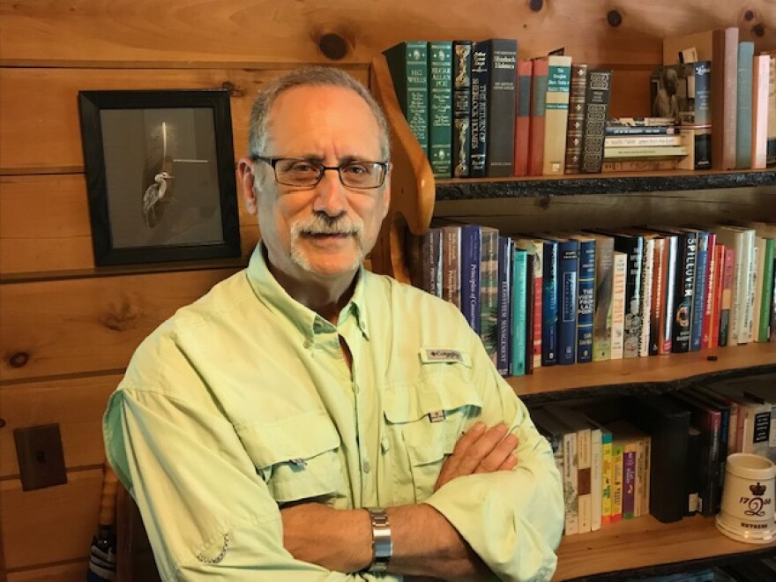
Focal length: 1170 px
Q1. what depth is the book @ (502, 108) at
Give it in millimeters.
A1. About 1864 mm.

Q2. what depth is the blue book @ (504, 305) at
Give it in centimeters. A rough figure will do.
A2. Roughly 192 cm.

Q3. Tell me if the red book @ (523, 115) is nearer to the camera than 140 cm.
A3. No.

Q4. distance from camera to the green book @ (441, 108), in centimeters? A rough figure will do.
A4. I'd say 186 cm.

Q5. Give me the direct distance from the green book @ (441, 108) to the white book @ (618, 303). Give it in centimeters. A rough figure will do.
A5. About 46 cm.

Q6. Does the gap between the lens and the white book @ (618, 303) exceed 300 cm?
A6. No.

